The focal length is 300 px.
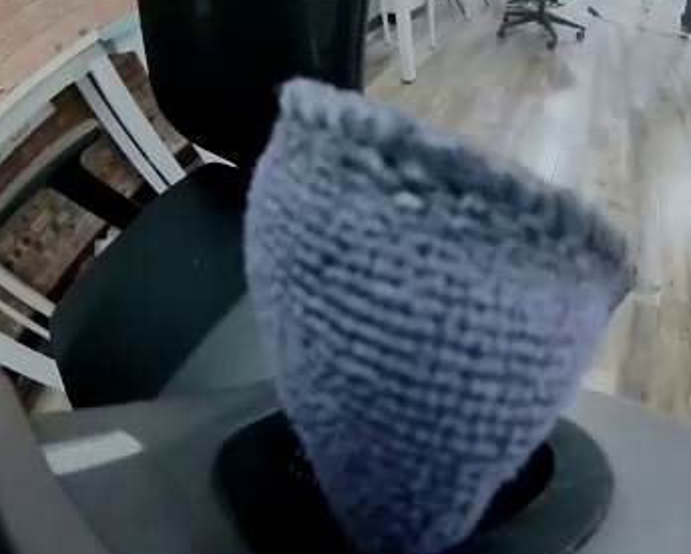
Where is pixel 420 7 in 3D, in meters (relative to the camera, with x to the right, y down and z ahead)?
(0.533, -2.282, 1.889)

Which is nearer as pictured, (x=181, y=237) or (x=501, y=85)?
(x=181, y=237)

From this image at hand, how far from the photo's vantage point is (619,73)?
1.01 m

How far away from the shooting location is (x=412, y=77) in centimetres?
136.2

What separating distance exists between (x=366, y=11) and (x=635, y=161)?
4.332 ft

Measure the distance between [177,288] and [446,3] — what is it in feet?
10.03

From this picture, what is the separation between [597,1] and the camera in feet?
5.06

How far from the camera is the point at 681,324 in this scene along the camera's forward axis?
532mm

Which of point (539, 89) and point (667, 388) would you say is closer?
point (667, 388)

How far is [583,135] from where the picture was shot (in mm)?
915

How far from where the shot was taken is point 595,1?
1554 millimetres

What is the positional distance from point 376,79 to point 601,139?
4.013 feet

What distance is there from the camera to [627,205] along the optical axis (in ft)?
2.40

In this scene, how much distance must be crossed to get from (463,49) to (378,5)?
88.2 cm

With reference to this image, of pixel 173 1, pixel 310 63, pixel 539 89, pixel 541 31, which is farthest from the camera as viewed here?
pixel 541 31

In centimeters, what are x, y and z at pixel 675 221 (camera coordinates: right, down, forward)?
(110.3, -13.0, 64.0)

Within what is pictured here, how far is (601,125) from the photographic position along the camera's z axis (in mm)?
908

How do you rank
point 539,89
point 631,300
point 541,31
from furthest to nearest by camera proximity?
point 541,31, point 539,89, point 631,300

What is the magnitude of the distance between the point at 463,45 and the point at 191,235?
6.504 feet

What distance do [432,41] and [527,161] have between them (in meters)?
1.28

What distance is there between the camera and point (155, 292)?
17.24 inches

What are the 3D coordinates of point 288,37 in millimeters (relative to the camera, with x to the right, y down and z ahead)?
(-56, -185, 198)
